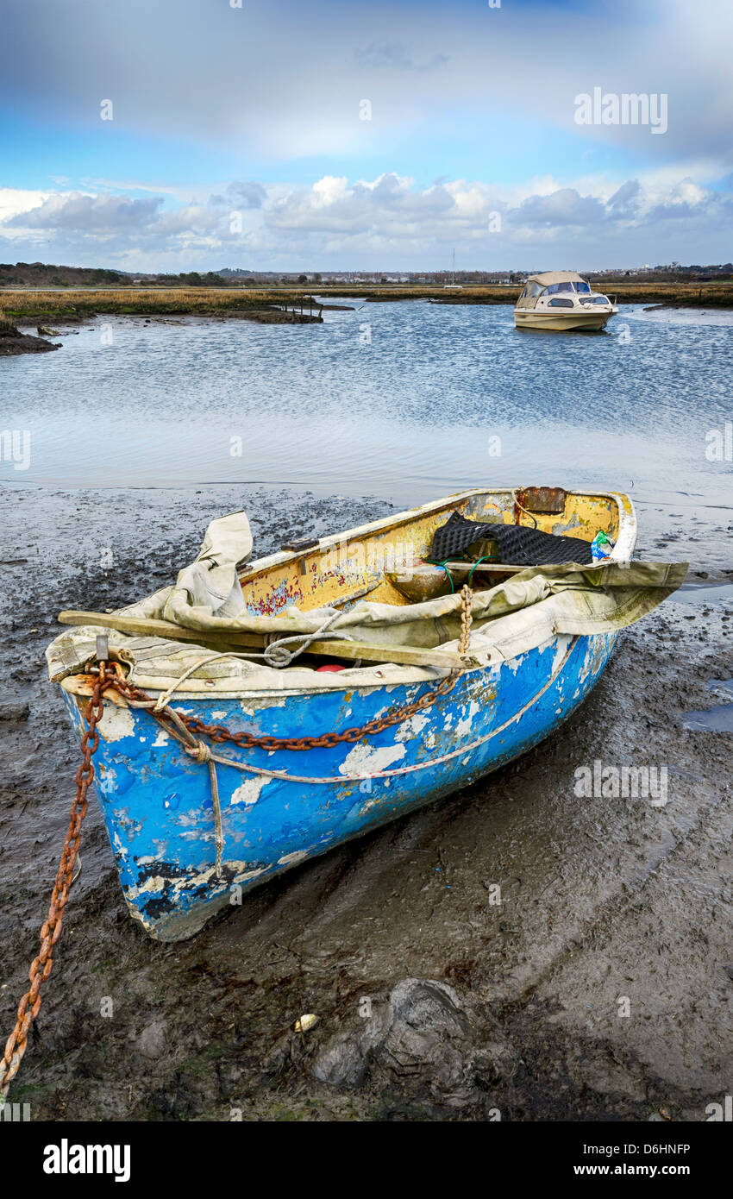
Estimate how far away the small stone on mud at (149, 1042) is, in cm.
335.4
